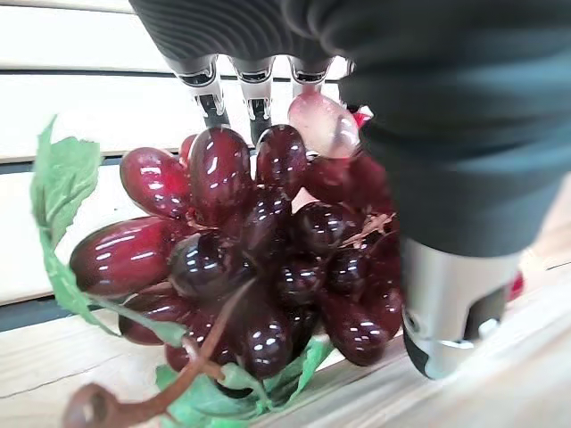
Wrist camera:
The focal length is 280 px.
Camera-to-point [341, 116] range? 4 in.
checking depth order, point [457, 111] or point [199, 295] nearer the camera? Point [457, 111].
Determine the additional camera distance of point [547, 221] over point [409, 301]. 5 in.
